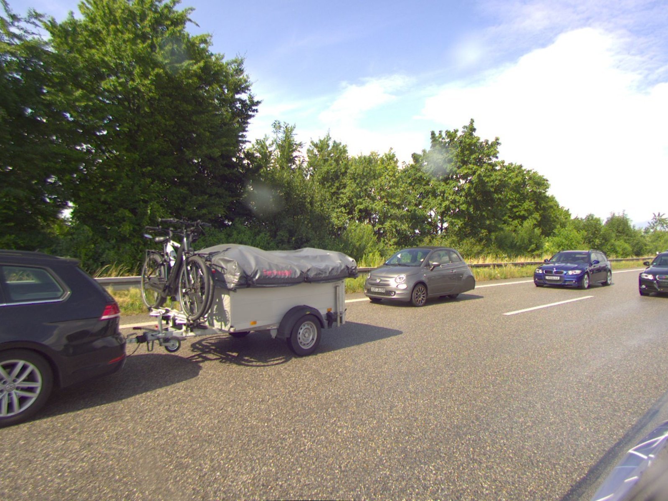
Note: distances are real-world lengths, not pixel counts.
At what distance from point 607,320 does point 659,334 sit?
4.04 feet

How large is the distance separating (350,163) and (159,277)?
2256 cm

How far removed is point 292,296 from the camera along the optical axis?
5720 millimetres

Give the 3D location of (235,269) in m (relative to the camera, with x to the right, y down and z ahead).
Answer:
(-1.23, 0.22, 5.09)

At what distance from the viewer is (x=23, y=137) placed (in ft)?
36.2

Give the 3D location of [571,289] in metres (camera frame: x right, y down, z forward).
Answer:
(8.33, 1.34, 15.14)

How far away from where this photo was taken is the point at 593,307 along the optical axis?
34.2 ft

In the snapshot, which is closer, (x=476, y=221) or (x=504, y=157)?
(x=504, y=157)

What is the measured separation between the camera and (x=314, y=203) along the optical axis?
693 inches

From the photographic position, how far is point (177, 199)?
13552mm

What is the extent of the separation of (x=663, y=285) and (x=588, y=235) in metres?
32.5

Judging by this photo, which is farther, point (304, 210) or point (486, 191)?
point (486, 191)

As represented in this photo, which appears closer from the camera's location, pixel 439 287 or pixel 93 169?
pixel 439 287

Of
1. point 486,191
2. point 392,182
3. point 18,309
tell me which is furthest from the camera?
point 486,191

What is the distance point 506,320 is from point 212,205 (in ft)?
32.7

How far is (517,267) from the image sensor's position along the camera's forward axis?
74.3ft

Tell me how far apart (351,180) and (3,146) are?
1732 cm

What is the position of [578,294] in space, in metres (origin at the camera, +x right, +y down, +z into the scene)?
(7.71, 1.32, 13.65)

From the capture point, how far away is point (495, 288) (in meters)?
15.2

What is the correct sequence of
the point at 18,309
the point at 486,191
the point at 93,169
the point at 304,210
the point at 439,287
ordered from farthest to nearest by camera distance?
the point at 486,191 > the point at 304,210 > the point at 93,169 > the point at 439,287 > the point at 18,309

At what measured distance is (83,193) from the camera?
1157cm

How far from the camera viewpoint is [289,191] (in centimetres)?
1744

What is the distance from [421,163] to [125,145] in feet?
72.2
